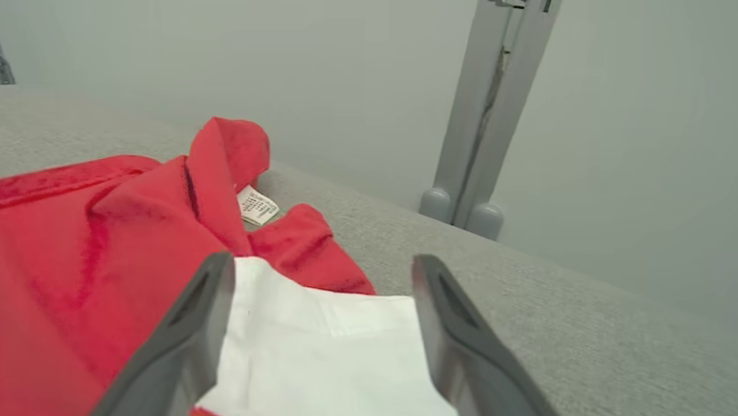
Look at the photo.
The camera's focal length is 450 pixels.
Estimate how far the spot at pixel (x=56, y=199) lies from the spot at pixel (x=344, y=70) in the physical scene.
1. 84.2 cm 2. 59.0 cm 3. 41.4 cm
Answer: 3
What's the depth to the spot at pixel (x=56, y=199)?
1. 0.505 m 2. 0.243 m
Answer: 2
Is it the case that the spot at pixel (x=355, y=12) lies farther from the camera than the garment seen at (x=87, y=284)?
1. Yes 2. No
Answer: 1
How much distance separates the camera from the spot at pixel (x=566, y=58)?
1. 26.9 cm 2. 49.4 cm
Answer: 2
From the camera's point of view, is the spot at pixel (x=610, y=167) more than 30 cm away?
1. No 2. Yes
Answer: 2
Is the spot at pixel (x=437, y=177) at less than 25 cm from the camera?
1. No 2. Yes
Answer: 1
